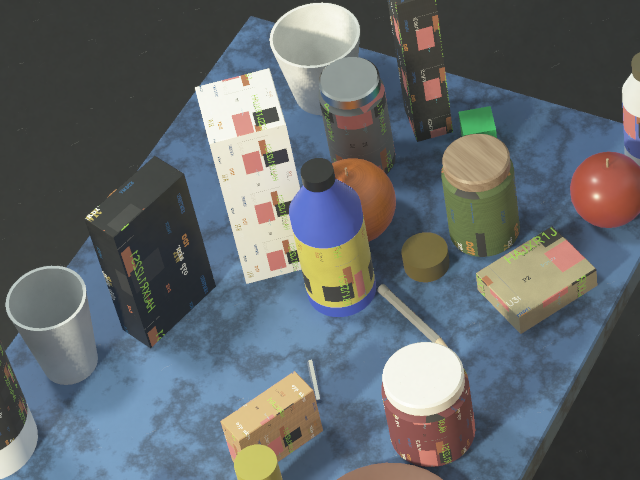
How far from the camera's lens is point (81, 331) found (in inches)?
76.59

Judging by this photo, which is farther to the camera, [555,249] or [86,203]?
[86,203]

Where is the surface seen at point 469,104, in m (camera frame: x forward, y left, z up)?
(2.156, -0.152, 0.138)

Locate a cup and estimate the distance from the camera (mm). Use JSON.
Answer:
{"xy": [55, 322], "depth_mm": 2008}

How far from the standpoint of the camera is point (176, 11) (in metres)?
3.196

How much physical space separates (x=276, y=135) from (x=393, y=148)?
22.9cm

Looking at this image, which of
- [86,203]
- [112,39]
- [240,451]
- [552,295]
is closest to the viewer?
[240,451]

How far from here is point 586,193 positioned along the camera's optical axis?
198.9cm

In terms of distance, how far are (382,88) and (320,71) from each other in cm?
9.3

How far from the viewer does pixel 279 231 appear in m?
1.999

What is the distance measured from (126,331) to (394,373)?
31.4 cm

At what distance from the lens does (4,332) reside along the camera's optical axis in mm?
2845

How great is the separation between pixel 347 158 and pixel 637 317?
2.522 ft

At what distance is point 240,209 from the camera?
196.4 cm

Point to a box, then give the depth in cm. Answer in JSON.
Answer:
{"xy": [253, 170], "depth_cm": 192.9}

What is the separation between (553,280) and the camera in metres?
1.965

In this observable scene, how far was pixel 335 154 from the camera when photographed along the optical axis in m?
2.083

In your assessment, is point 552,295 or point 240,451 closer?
point 240,451

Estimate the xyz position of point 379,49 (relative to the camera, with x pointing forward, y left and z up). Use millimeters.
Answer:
(3086, -87, 278)
